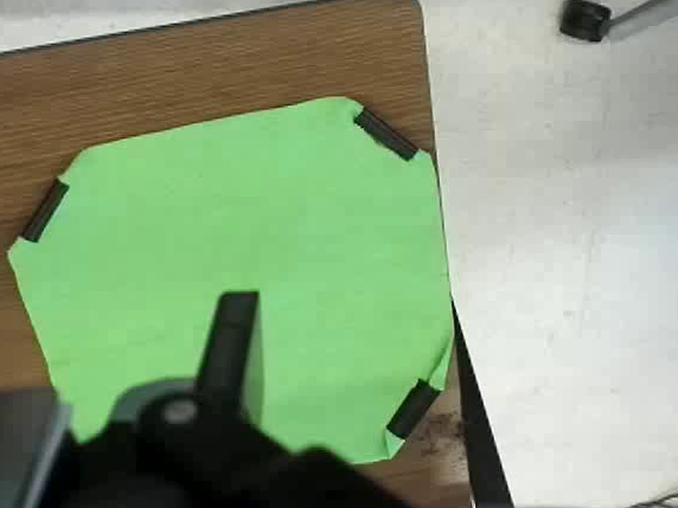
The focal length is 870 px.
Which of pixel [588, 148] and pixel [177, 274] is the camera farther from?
Pixel [588, 148]
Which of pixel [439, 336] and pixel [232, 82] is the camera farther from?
Pixel [439, 336]
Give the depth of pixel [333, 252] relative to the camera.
~23.6 inches
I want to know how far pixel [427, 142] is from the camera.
~22.6 inches
